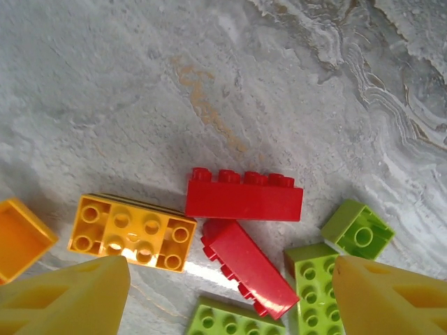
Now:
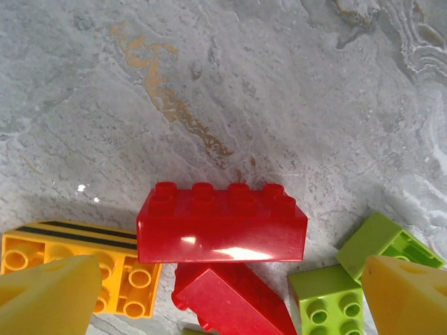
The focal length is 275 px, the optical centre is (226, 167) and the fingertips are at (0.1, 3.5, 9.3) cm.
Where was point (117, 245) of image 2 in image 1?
[162, 211]
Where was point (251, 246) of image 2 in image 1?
[265, 208]
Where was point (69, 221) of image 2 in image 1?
[121, 195]
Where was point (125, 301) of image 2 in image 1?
[165, 256]
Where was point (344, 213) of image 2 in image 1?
[325, 200]
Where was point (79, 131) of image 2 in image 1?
[139, 127]
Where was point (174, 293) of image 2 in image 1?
[207, 245]
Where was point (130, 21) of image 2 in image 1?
[184, 56]
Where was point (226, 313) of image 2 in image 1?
[245, 262]
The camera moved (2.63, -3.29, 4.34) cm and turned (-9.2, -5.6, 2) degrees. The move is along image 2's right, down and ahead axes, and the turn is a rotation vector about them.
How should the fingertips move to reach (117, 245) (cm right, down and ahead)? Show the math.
Same point in image 1: (162, 211)
Lens distortion: small
With the camera's turn undone = (162, 211) rotated by (9.2, 5.6, -2) degrees = (191, 168)
Disparity in y = 168 - 245 = -77 px
Pixels from centre = 168 - 167 = 1 px
Depth = (focal length · move down - pixels from centre · move ahead) / disparity = (275 · (-3.29) - 1 · 4.34) / (-77) = (-904.75 - 4.34) / (-77) = -909.09 / (-77) = 11.8 cm
Right of the camera = (x - centre x) · depth / focal length = (117 - 226) · 11.8 / 275 = -4.7 cm
Down from the camera = (y - centre y) · depth / focal length = (245 - 167) · 11.8 / 275 = 3.3 cm
From the fingertips = (right, down, depth) - fingertips = (-4.7, 3.3, 11.8) - (0.1, 3.5, 9.3) = (-4.8, -0.2, 2.5) cm
Between the fingers? no
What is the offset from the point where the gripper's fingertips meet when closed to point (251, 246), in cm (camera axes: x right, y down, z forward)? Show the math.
Same point in image 1: (265, 208)
Lens distortion: small
With the camera's turn undone = (265, 208) rotated by (9.2, 5.6, -2) degrees = (293, 162)
Disparity in y = 162 - 246 = -84 px
Pixels from centre = 162 - 167 = -5 px
Depth = (focal length · move down - pixels from centre · move ahead) / disparity = (275 · (-3.29) - (-5) · 4.34) / (-84) = (-904.75 - (-21.7)) / (-84) = -883.05 / (-84) = 10.5 cm
Right of the camera = (x - centre x) · depth / focal length = (251 - 226) · 10.5 / 275 = 1.0 cm
Down from the camera = (y - centre y) · depth / focal length = (246 - 167) · 10.5 / 275 = 3.0 cm
From the fingertips = (right, down, depth) - fingertips = (1.0, 3.0, 10.5) - (0.1, 3.5, 9.3) = (0.9, -0.5, 1.2) cm
Between the fingers? maybe
